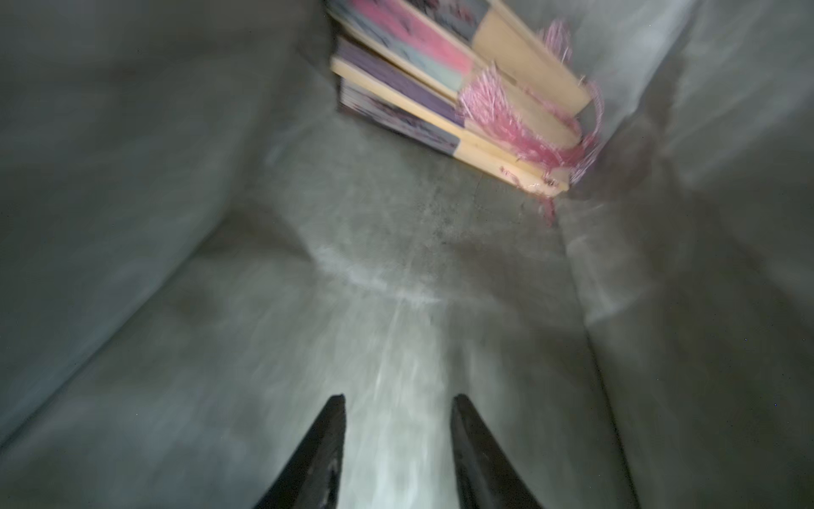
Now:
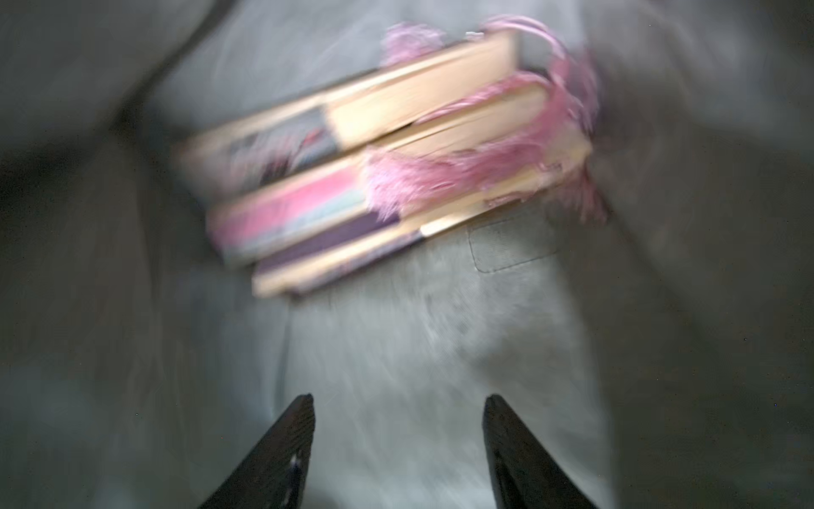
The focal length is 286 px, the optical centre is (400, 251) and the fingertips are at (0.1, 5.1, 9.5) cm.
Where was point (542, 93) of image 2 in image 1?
[576, 141]
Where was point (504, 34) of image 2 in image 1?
[588, 94]
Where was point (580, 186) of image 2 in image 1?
[546, 203]
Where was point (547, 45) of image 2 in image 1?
[595, 122]
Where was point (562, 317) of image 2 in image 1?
[507, 258]
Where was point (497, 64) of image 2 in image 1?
[572, 105]
